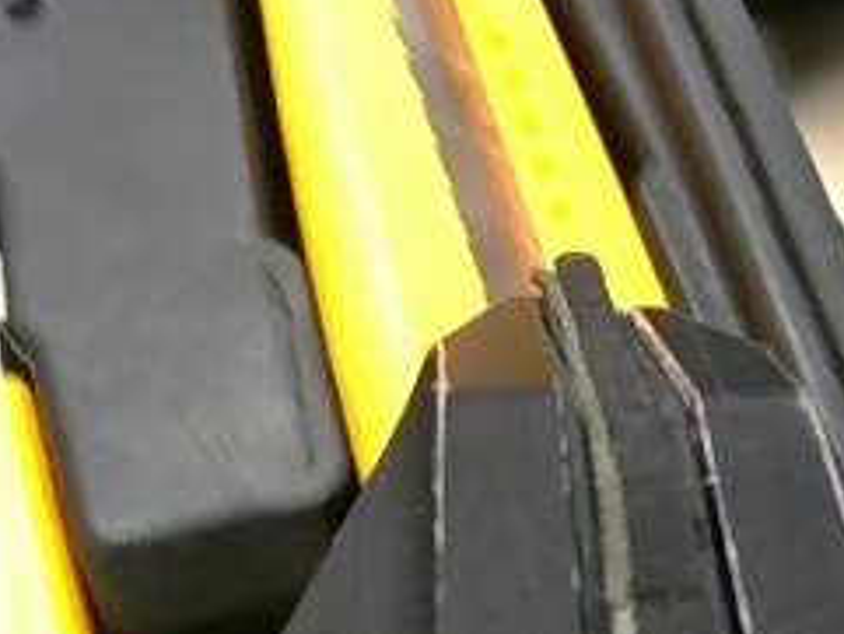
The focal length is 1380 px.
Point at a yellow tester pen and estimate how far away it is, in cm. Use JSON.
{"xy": [450, 162], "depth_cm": 12.6}
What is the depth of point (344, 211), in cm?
12.3
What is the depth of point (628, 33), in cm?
14.4
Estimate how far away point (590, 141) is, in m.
0.131
